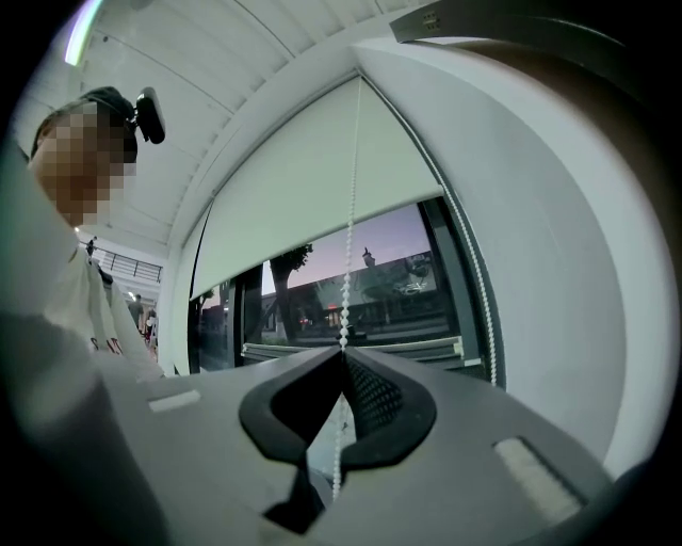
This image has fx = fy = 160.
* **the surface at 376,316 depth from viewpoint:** 39.1 cm
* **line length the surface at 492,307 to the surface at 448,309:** 9.8 cm
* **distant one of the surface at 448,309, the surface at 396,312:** the surface at 396,312
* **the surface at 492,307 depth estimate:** 22.2 cm
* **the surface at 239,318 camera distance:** 63.1 cm
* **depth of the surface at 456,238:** 29.8 cm
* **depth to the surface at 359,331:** 40.2 cm
